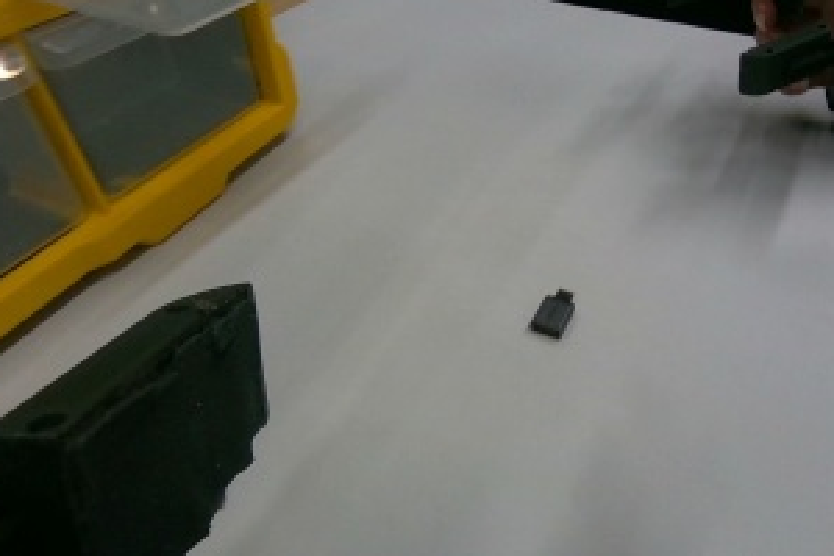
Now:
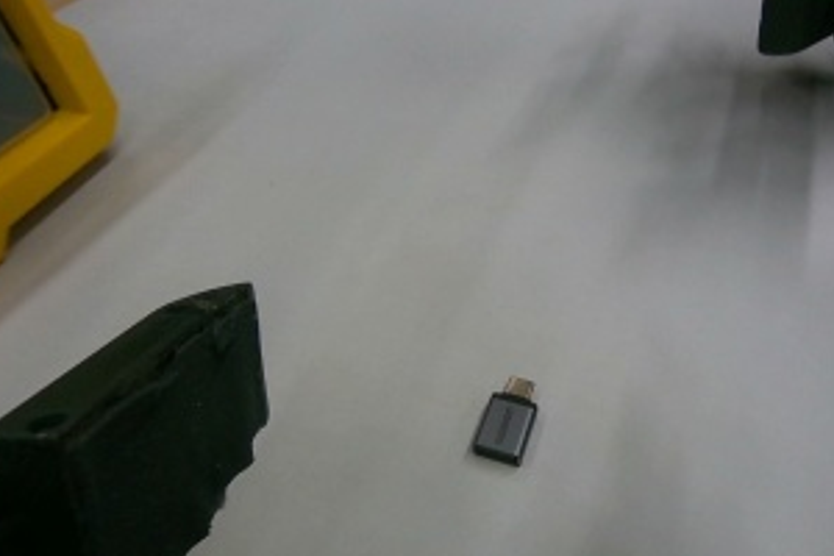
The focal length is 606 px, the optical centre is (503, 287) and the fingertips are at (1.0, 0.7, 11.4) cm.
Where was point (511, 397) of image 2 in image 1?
[558, 298]
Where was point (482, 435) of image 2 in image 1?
[537, 318]
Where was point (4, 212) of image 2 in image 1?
[227, 163]
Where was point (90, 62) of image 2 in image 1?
[289, 69]
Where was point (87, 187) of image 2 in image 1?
[271, 155]
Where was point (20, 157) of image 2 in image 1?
[240, 128]
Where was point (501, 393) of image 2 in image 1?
[552, 296]
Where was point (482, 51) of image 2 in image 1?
[555, 84]
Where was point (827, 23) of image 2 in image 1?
[784, 78]
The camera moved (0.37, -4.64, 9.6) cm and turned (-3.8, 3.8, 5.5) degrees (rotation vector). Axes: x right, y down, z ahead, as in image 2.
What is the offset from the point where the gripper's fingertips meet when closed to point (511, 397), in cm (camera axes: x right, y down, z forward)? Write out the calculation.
Match in image 1: (558, 298)
Lens distortion: small
Without the rotation = (558, 298) rotated by (3.8, -3.8, -5.5) degrees = (517, 254)
Shift in y = 254 - 397 = -143 px
Pixels from centre = 254 - 287 = -33 px
Depth = (focal length · move down - pixels from centre · move ahead) / shift = (606 · (-4.64) - (-33) · 9.6) / (-143) = (-2811.84 - (-316.8)) / (-143) = -2495.04 / (-143) = 17.4 cm
Right of the camera = (x - centre x) · depth / focal length = (511 - 503) · 17.4 / 606 = 0.2 cm
Down from the camera = (y - centre y) · depth / focal length = (397 - 287) · 17.4 / 606 = 3.2 cm
From the fingertips = (right, down, depth) - fingertips = (0.2, 3.2, 17.4) - (1.0, 0.7, 11.4) = (-0.8, 2.5, 6.0) cm
Between the fingers? no
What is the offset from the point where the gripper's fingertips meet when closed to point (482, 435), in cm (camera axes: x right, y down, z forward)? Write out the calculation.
Match in image 1: (537, 318)
Lens distortion: small
Without the rotation = (537, 318) rotated by (3.8, -3.8, -5.5) degrees = (498, 276)
Shift in y = 276 - 435 = -159 px
Pixels from centre = 276 - 287 = -11 px
Depth = (focal length · move down - pixels from centre · move ahead) / shift = (606 · (-4.64) - (-11) · 9.6) / (-159) = (-2811.84 - (-105.6)) / (-159) = -2706.24 / (-159) = 17.0 cm
Right of the camera = (x - centre x) · depth / focal length = (482 - 503) · 17.0 / 606 = -0.6 cm
Down from the camera = (y - centre y) · depth / focal length = (435 - 287) · 17.0 / 606 = 4.2 cm
From the fingertips = (right, down, depth) - fingertips = (-0.6, 4.2, 17.0) - (1.0, 0.7, 11.4) = (-1.6, 3.5, 5.6) cm
Between the fingers? no
